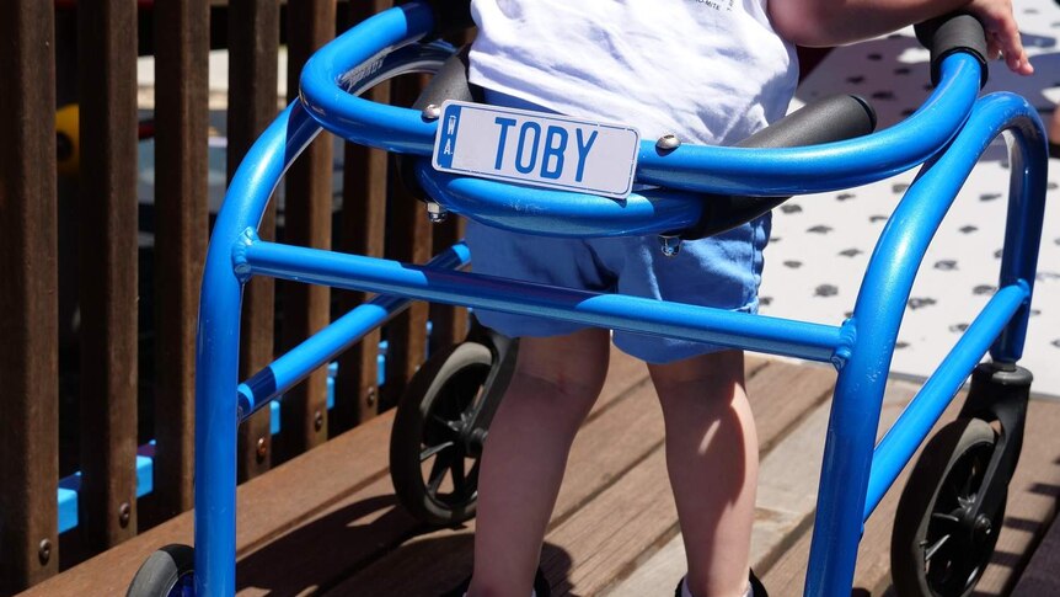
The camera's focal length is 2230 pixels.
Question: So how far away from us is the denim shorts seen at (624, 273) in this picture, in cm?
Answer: ~182.3 centimetres

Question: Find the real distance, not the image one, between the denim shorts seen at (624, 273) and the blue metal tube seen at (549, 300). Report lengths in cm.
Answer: ~17.4 centimetres

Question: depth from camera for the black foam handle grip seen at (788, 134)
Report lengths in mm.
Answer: ~1673 millimetres

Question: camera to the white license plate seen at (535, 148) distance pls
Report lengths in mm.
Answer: ~1641 millimetres

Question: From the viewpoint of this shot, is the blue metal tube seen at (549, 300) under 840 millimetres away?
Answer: no

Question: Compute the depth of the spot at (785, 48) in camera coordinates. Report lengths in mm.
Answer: ~1776 millimetres

